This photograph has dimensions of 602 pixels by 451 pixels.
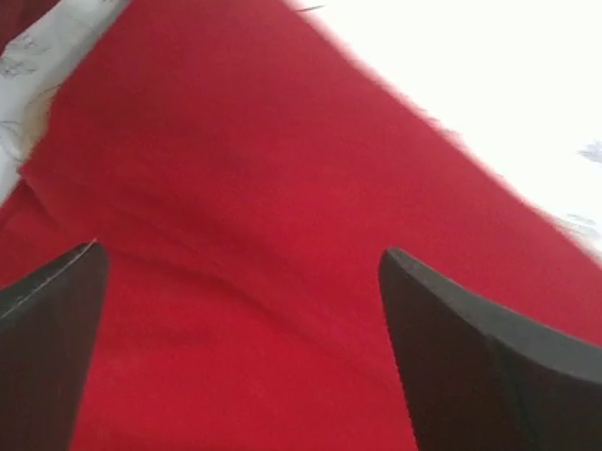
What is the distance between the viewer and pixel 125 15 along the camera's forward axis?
0.19 meters

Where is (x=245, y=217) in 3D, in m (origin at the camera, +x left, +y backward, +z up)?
(0.022, -0.220, 0.003)

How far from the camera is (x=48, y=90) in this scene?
0.618ft

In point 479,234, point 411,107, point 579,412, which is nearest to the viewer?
point 579,412

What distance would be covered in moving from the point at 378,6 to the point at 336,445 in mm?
191

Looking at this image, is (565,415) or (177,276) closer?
(565,415)

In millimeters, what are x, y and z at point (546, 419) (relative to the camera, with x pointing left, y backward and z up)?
(-29, -72, -23)

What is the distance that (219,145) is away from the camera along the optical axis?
211 mm

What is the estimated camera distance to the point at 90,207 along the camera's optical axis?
20.3cm

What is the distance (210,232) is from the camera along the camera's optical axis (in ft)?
0.71

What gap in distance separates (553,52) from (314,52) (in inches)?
4.19

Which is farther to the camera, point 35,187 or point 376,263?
point 376,263

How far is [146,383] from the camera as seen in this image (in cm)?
22.9

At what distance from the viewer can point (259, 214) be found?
222mm

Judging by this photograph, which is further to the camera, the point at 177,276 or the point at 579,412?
the point at 177,276

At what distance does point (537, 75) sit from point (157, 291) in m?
0.18

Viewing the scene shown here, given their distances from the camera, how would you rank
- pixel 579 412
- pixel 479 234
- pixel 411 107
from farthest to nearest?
pixel 479 234
pixel 411 107
pixel 579 412

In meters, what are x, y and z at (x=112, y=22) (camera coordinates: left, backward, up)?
(0.066, -0.188, 0.071)

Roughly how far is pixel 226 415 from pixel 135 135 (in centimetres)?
12.5

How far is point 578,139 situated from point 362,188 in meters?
0.10

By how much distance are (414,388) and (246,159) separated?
4.64 inches

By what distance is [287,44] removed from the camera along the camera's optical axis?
210 mm

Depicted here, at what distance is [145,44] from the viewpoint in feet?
0.64
